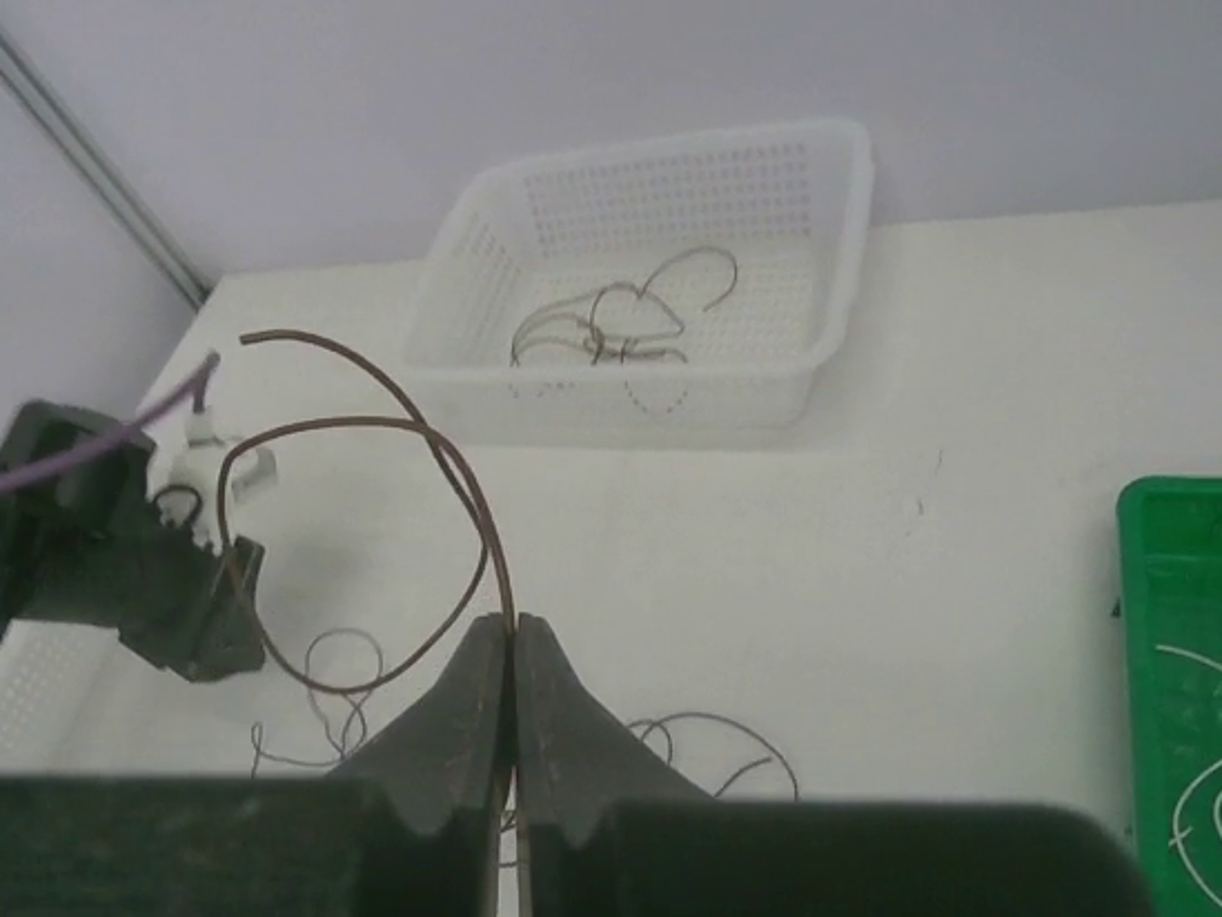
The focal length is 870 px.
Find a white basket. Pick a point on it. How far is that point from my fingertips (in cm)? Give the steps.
Where the fingertips would meet: at (511, 632), depth ≈ 14.9 cm
White basket: at (557, 228), depth ≈ 82.8 cm
Forward = object depth - fingertip depth = 82.8 - 14.9 = 67.9 cm
Right of the fingertips ≈ 3.7 cm
Down from the fingertips ≈ -30.3 cm
Distance = √(forward² + right² + down²) = √(67.9² + 3.7² + (-30.3)²) = 74.4 cm
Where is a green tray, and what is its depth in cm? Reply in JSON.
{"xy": [1169, 517], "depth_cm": 50.2}
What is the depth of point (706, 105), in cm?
71.2
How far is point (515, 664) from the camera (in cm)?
11.8
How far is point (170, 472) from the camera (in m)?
0.553
